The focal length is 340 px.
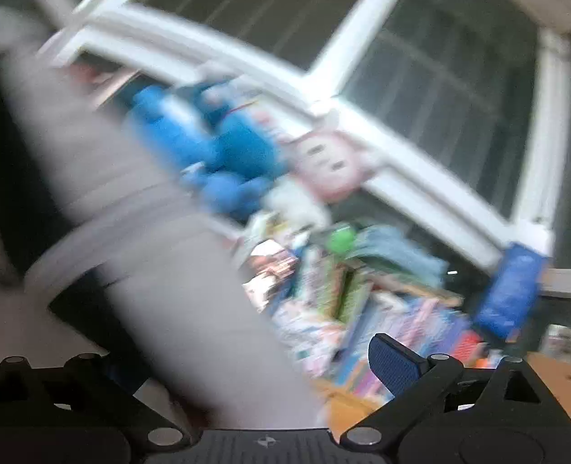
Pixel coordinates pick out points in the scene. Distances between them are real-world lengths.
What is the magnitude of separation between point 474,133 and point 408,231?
47.4 centimetres

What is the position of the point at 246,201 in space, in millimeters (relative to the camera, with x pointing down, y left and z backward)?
(-52, 67, -582)

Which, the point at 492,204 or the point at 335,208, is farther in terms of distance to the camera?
the point at 492,204

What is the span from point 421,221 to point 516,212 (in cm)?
33.8

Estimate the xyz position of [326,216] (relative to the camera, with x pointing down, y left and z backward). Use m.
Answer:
(-0.032, -0.082, -0.688)

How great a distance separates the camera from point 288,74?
725 mm

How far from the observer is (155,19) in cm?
70.7

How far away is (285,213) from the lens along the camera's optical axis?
62.3 centimetres

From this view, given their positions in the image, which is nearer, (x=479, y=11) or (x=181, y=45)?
(x=181, y=45)

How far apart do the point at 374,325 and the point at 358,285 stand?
80 millimetres

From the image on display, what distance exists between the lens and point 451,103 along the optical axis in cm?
93.5

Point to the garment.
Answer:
(186, 298)

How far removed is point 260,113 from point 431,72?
2.254 ft

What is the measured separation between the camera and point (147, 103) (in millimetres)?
506

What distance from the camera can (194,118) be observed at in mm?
575

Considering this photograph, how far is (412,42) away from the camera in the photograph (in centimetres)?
93.6

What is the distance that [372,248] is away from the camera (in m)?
0.650

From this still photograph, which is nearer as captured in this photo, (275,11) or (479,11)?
(275,11)
